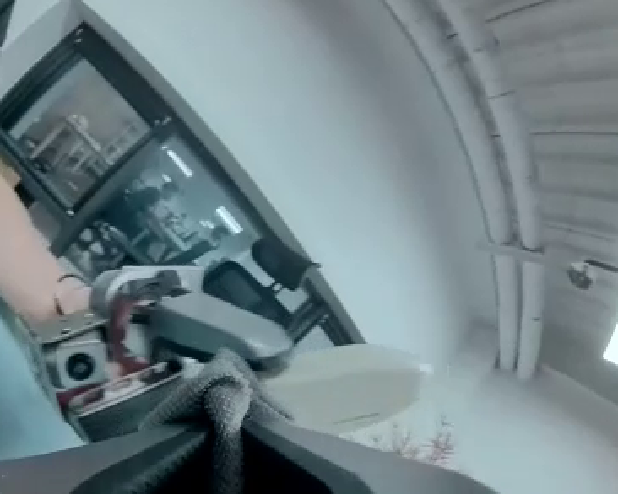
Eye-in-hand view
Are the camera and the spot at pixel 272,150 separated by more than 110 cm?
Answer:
Yes.
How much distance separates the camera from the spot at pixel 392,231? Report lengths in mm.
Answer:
The distance from the camera to the spot at pixel 392,231 is 2108 mm.
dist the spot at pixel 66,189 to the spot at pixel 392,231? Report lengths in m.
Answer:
Taking depth into account, the spot at pixel 66,189 and the spot at pixel 392,231 are 2.439 m apart.
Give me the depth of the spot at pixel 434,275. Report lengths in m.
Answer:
The range from the camera to the spot at pixel 434,275 is 2.441 m.
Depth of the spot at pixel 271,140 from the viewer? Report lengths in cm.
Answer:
The depth of the spot at pixel 271,140 is 158.6 cm.
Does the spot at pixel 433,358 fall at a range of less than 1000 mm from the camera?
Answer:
No.
